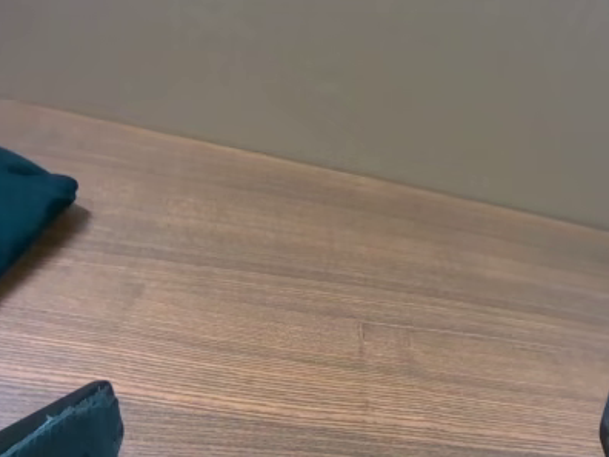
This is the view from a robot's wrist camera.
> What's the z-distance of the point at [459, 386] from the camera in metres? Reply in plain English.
Estimated at 0.346 meters.
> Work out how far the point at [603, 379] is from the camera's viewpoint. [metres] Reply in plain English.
I'd estimate 0.381 meters.
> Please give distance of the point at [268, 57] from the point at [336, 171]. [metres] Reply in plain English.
They're about 0.155 meters apart.
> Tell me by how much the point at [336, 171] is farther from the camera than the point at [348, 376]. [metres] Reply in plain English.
The point at [336, 171] is 0.285 meters farther back.
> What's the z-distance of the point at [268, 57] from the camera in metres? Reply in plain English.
Close to 0.556 meters.
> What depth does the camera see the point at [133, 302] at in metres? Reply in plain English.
Maybe 0.359 meters.
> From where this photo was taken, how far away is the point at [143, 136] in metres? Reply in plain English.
It's 0.590 meters away.
